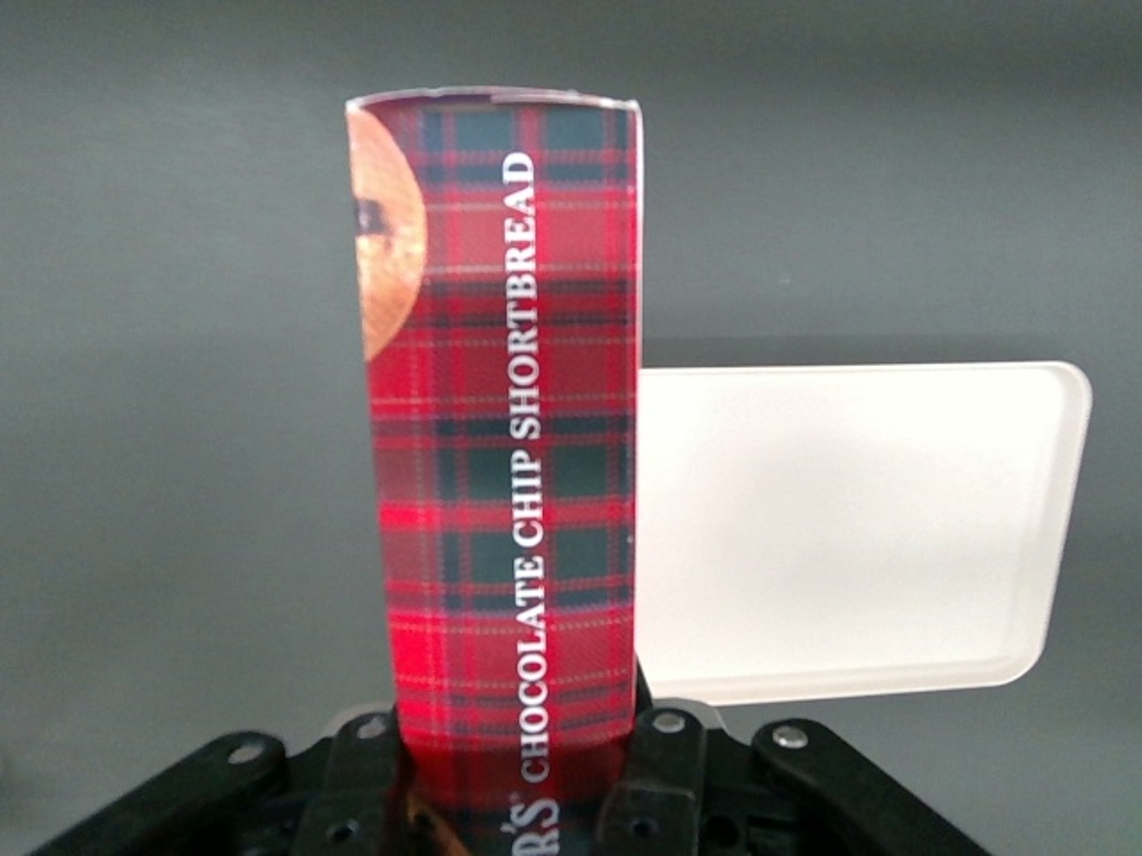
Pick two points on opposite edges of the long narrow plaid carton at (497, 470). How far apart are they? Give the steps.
Physical span ~ 3.8 cm
Opposite edges: (377, 475), (634, 466)
Span in the image = sqrt((634 - 377)**2 + (475 - 466)**2) = 257 px
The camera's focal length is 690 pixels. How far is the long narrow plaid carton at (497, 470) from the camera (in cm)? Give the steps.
Distance = focal length * physical span / span in the image = 690 * 3.8 / 257 = 10.2 cm
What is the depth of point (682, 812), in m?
0.09
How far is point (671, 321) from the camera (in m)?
0.47
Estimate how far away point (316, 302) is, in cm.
44.4
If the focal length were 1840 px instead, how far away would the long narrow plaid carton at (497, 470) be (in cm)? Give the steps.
Distance = focal length * physical span / span in the image = 1840 * 3.8 / 257 = 27.2 cm
